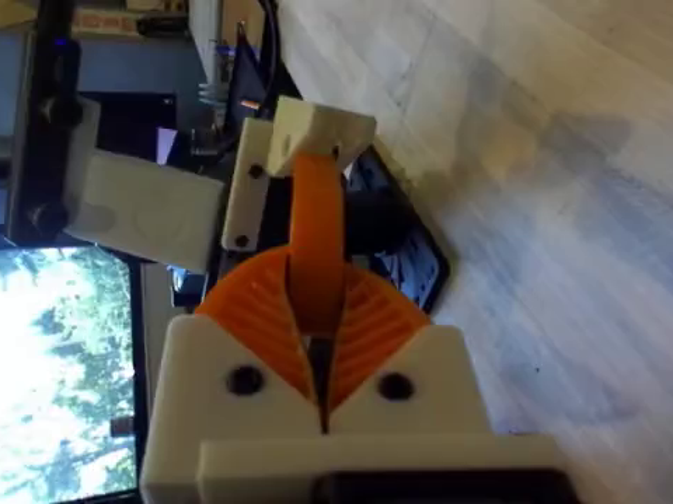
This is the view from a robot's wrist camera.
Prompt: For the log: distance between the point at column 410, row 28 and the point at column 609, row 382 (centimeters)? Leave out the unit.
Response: 33

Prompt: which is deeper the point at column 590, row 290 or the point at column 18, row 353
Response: point at column 18, row 353

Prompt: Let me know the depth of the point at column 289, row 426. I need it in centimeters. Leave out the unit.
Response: 13

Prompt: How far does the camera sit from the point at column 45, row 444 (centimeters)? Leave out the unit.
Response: 321

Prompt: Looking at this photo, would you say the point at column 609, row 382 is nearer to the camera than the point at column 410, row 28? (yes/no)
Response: Yes

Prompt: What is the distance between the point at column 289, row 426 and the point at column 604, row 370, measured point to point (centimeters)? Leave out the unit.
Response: 23

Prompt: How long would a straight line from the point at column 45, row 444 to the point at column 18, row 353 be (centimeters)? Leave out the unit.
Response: 61

